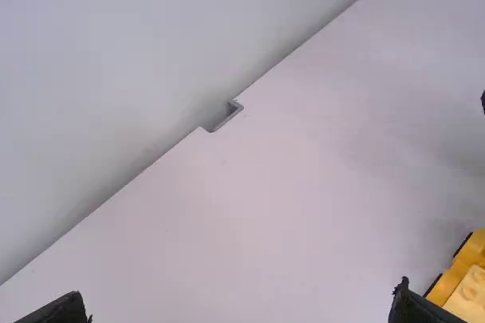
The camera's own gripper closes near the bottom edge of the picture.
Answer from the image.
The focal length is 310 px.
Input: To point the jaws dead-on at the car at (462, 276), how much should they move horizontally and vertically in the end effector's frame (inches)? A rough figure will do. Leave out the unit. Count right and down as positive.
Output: 7, 4
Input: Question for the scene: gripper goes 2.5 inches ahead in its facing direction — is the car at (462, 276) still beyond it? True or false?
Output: true
